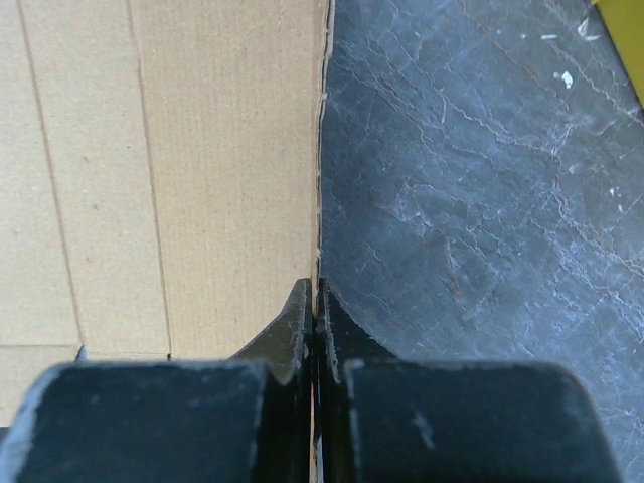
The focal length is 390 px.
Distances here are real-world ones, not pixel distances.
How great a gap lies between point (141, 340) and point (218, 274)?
56mm

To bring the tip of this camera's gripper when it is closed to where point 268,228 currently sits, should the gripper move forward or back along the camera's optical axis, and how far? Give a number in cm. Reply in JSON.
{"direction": "forward", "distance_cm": 5.3}

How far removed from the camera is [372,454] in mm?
31

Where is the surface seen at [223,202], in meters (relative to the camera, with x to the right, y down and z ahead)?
(-0.049, -0.020, 0.199)

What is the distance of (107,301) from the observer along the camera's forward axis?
0.680 ft

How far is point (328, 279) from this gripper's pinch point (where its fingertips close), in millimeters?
64

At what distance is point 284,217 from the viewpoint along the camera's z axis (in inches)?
7.94

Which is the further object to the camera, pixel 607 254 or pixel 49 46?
pixel 607 254

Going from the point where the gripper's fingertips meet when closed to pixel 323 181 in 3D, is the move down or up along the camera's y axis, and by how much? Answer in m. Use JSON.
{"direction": "up", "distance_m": 0.050}

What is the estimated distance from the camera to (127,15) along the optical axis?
18.4cm

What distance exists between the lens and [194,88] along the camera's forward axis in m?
0.191

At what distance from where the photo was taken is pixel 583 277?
215mm

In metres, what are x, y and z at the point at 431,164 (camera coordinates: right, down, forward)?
(0.058, -0.040, 0.205)

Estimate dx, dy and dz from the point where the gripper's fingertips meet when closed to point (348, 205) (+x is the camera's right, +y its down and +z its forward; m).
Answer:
(0.017, -0.037, 0.058)

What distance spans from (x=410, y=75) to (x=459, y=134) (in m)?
0.039

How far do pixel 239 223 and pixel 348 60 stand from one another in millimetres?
99

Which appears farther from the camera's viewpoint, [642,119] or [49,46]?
[642,119]

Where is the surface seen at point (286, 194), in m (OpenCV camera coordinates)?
(-0.017, -0.024, 0.200)

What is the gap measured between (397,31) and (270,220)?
0.375 feet

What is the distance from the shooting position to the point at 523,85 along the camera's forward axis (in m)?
0.200

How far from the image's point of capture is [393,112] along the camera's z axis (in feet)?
0.658

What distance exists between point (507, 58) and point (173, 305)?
0.214m

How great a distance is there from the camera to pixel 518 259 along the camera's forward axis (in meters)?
0.213

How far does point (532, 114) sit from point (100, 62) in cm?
21.5
